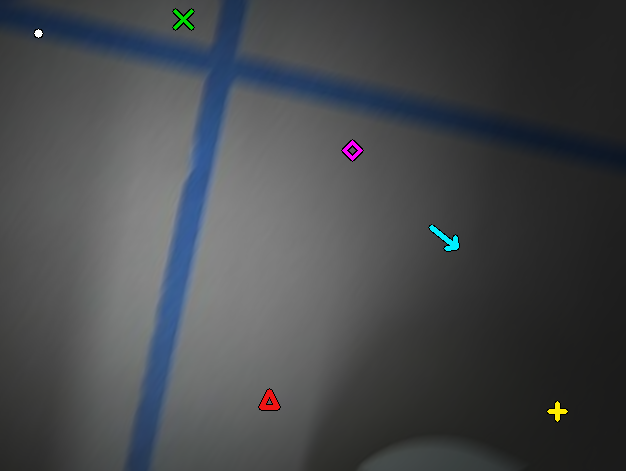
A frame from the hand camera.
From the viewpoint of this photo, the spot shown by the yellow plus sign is 35cm away.
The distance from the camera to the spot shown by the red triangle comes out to 33cm.
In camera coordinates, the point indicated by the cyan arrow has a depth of 34cm.
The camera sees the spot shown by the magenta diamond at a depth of 33cm.
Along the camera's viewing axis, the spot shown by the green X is 32cm out.
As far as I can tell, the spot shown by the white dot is 32cm from the camera.
